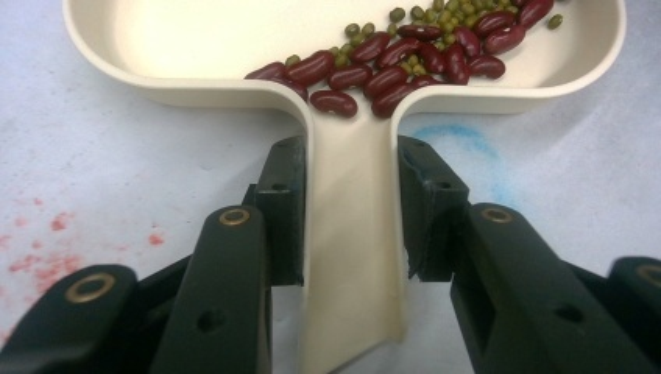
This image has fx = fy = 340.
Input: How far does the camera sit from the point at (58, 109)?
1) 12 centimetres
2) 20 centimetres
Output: 1) 12 centimetres
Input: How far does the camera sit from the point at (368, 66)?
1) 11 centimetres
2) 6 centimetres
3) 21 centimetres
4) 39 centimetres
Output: 1) 11 centimetres
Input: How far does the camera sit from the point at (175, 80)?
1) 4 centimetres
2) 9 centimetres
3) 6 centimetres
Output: 2) 9 centimetres
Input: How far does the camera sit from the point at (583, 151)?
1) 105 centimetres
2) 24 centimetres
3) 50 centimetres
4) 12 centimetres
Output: 4) 12 centimetres
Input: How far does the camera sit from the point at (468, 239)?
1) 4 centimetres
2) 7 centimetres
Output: 2) 7 centimetres
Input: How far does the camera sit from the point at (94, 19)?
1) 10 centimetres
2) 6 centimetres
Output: 1) 10 centimetres
